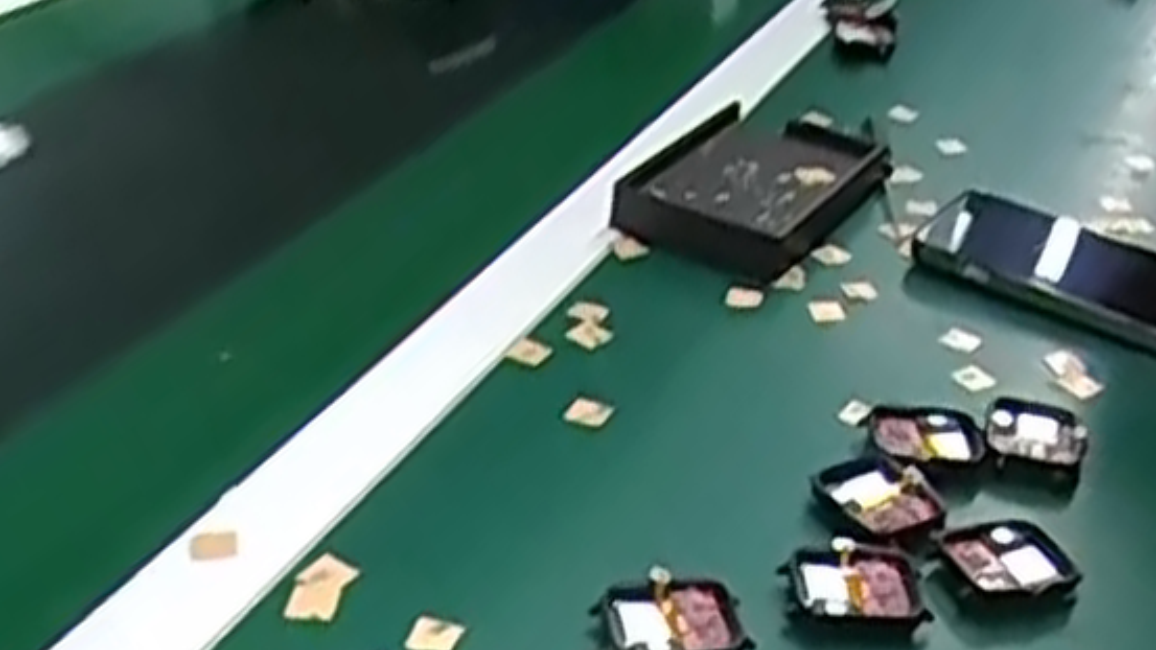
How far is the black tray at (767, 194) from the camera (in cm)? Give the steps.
Endpoints: (611, 224), (889, 154)
Physical size ≈ 14.4 cm
Size in pixels = √((889 − 611)² + (224 − 154)²) = 287 px
Focal length ≈ 1540 px
Depth = focal length × physical size / size in pixels = 1540 × 14.4 / 287 = 77.3 cm
